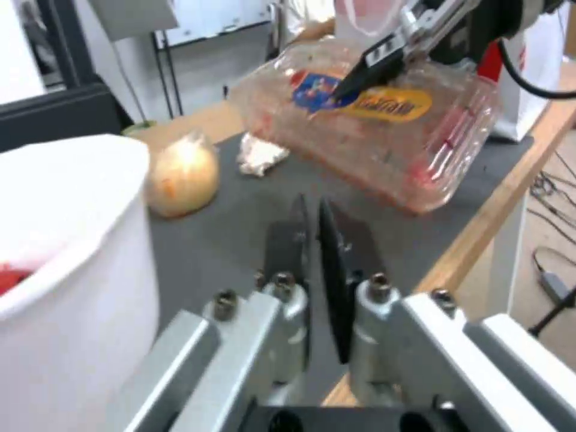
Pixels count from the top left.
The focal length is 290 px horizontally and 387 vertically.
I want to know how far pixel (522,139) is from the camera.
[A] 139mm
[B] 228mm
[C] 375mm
C
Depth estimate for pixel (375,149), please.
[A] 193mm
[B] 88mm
A
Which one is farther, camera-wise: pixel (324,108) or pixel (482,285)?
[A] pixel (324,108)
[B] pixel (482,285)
B
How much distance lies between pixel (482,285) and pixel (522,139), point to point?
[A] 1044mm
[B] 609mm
A
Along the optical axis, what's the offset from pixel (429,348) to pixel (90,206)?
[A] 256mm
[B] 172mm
B
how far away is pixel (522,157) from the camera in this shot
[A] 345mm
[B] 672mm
A
